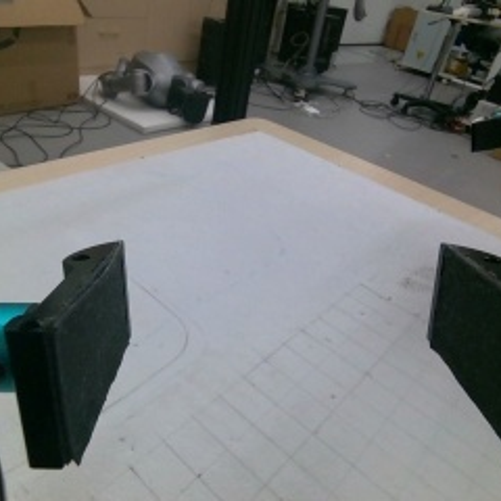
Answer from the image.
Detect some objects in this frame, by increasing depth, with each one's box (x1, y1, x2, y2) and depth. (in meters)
1. cardboard box: [77, 17, 148, 75], 2.727 m
2. cardboard box: [146, 0, 202, 61], 3.061 m
3. black computer tower: [196, 17, 225, 86], 3.102 m
4. black computer tower: [278, 4, 349, 73], 3.621 m
5. cardboard box: [384, 6, 418, 52], 4.491 m

